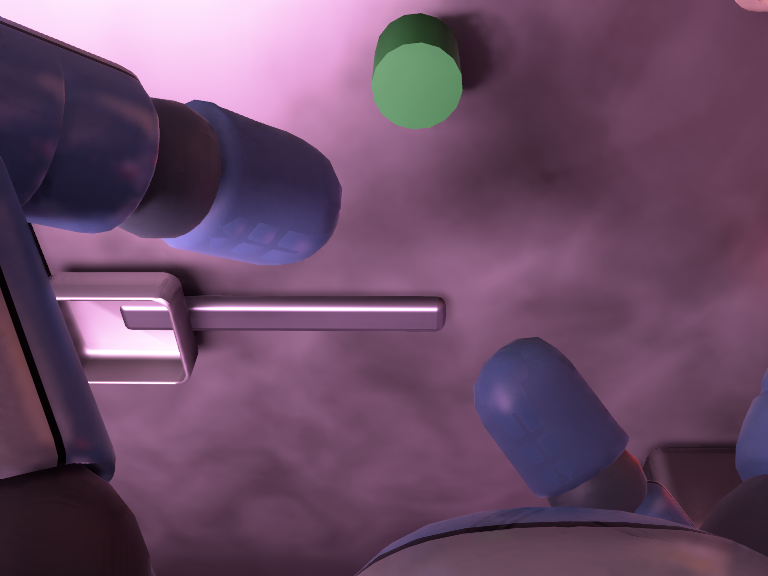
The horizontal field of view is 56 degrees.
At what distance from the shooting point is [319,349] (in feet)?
1.008

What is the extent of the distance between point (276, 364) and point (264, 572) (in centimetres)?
17.2

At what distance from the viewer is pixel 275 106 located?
23.8 centimetres

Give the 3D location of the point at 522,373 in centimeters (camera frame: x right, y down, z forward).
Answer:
(2.6, 1.6, 13.5)

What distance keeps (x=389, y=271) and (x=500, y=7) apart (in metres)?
0.105

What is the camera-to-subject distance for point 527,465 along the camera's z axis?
0.450ft

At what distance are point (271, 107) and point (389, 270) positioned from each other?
3.04 inches

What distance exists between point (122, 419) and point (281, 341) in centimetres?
9.5

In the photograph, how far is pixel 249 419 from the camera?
0.337 m

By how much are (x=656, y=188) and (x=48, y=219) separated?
0.216m

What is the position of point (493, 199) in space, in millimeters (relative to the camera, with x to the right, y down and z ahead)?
(39, -31, 258)

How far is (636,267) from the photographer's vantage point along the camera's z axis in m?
0.275

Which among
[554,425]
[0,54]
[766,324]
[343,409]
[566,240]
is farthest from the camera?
[343,409]

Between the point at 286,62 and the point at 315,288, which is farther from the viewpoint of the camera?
the point at 315,288

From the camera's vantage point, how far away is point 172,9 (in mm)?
220

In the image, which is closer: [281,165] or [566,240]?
[281,165]

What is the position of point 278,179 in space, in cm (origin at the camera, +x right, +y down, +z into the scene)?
(-1.5, -1.5, 10.3)

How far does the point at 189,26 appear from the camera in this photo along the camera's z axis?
223 mm

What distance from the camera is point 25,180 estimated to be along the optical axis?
0.079m

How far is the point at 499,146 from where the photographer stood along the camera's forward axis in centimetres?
24.5

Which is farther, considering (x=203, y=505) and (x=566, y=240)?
(x=203, y=505)

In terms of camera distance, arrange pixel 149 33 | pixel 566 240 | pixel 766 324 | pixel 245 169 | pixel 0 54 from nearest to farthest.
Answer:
pixel 0 54 → pixel 245 169 → pixel 149 33 → pixel 566 240 → pixel 766 324

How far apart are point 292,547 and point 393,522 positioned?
6.2 cm
